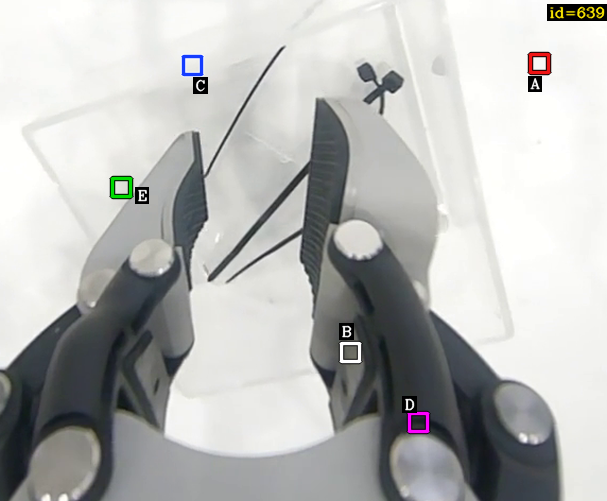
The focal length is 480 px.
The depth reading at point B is 0.09 metres.
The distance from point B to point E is 0.11 metres.
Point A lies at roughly 0.13 metres from the camera.
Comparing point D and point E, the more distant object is point E.
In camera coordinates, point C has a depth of 0.13 metres.
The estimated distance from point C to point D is 0.11 metres.
